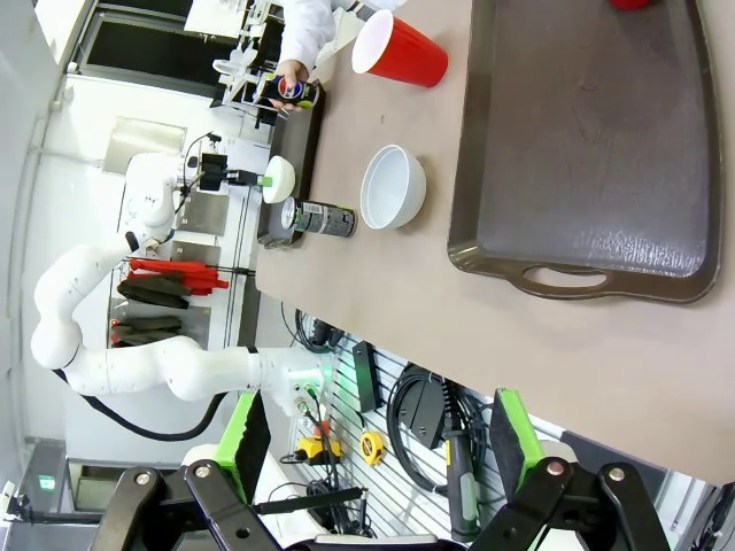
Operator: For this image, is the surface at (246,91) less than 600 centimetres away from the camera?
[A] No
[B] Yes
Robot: [B] Yes
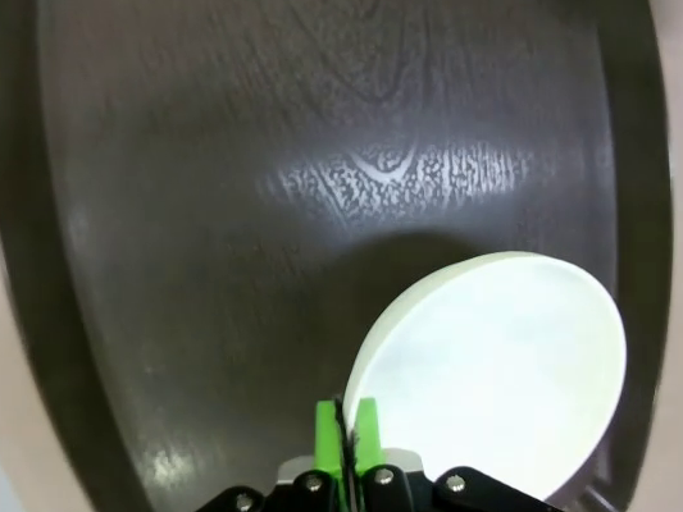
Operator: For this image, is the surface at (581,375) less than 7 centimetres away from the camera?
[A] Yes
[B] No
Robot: [B] No
